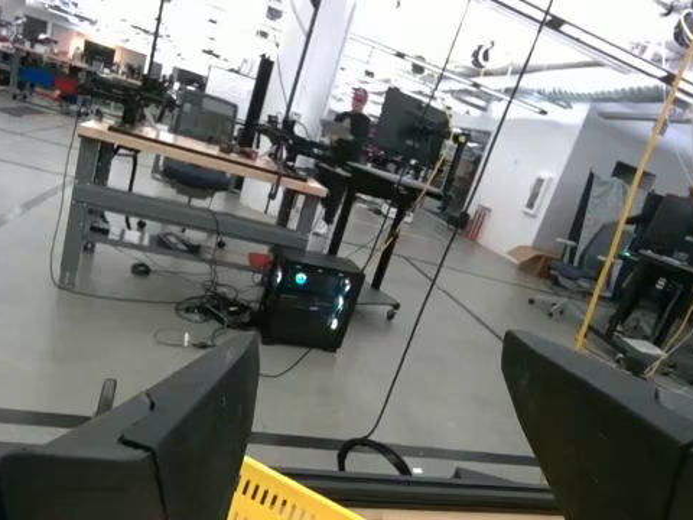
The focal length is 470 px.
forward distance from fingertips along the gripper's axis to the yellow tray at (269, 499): 14.3 centimetres
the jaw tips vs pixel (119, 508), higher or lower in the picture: Higher
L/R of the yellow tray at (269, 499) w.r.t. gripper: Left
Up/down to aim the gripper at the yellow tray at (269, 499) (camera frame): Down
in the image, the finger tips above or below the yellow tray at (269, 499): Above
